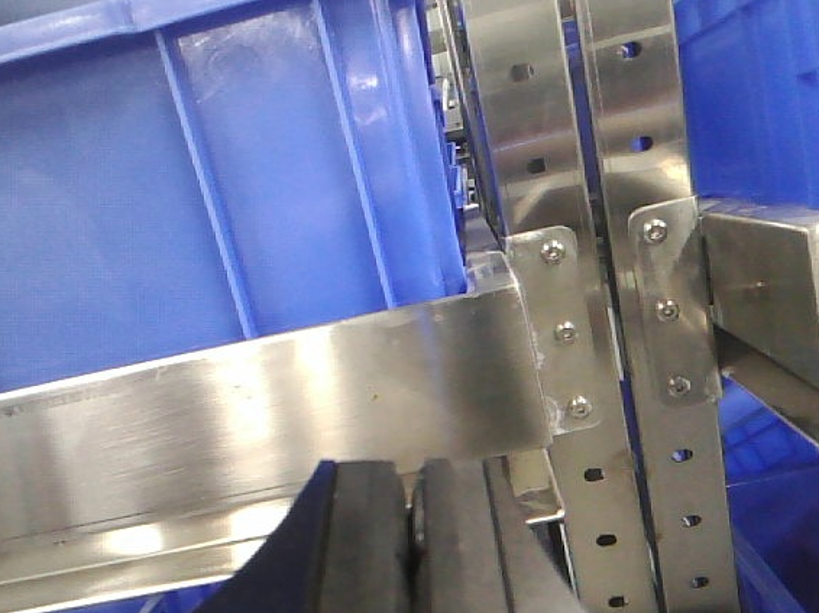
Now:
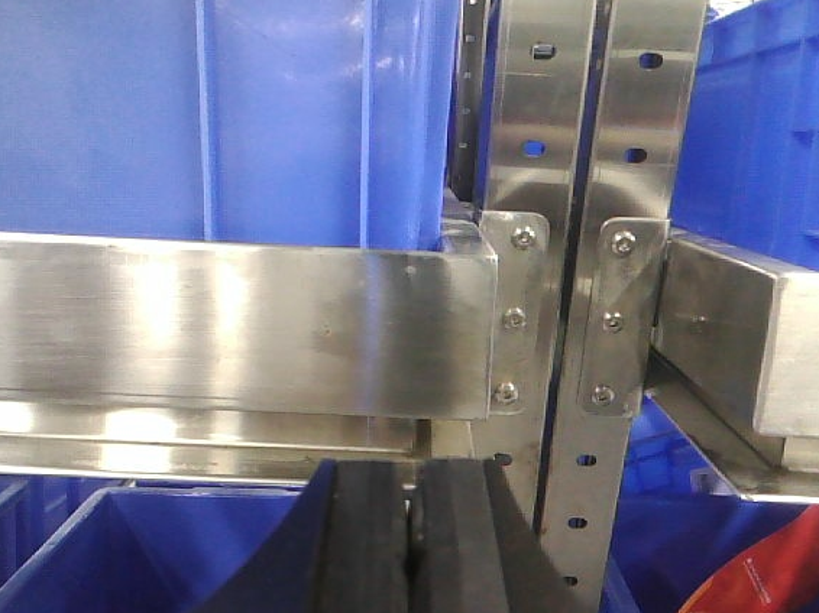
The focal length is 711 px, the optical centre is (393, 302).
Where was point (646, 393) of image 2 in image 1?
[723, 374]
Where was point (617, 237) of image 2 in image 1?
[647, 227]
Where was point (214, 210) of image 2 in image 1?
[246, 308]
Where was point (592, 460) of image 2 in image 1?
[688, 453]
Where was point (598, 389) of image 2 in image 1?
[672, 381]
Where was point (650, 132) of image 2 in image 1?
[649, 118]
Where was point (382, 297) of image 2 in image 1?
[419, 350]
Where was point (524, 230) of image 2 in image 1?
[551, 245]
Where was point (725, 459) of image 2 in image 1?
[816, 423]
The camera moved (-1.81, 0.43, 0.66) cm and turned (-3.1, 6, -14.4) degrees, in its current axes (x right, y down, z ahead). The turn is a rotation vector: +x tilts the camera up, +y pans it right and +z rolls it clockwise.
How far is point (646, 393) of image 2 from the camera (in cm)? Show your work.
Same point in image 1: (723, 374)
Lens distortion: small
Without the rotation = (723, 374) rotated by (3.1, -6, 14.4) degrees = (613, 401)
Disparity in x = 613 - 646 = -33 px
Pixels from centre = 613 - 393 = 220 px
Depth = (focal length * move right - pixels from centre * move ahead) / disparity = (711 * (-1.81) - 220 * 0.66) / (-33) = (-1286.91 - 145.2) / (-33) = -1432.11 / (-33) = 43.4 cm
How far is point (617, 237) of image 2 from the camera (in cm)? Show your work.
Same point in image 1: (647, 227)
Lens distortion: small
Without the rotation = (647, 227) rotated by (3.1, -6, 14.4) degrees = (582, 246)
Disparity in x = 582 - 617 = -35 px
Pixels from centre = 582 - 393 = 189 px
Depth = (focal length * move right - pixels from centre * move ahead) / disparity = (711 * (-1.81) - 189 * 0.66) / (-35) = (-1286.91 - 124.74) / (-35) = -1411.65 / (-35) = 40.3 cm
